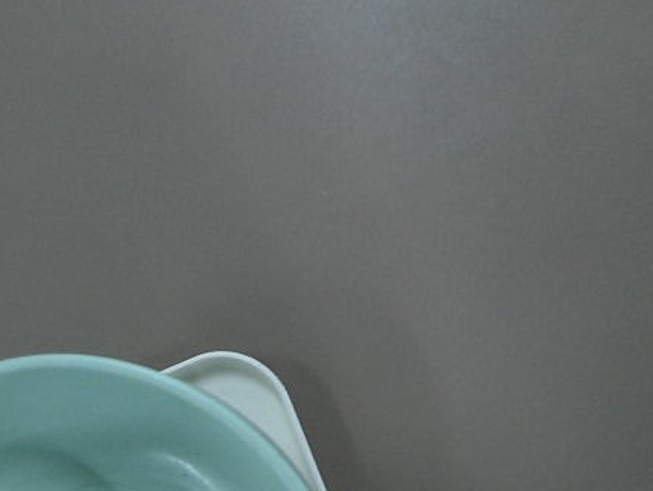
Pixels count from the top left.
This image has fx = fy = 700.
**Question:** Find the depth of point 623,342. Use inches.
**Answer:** 12.3 inches

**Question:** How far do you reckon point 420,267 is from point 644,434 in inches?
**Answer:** 4.8 inches

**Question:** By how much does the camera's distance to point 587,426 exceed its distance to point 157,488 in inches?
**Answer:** 4.0 inches

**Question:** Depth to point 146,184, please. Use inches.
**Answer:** 13.9 inches

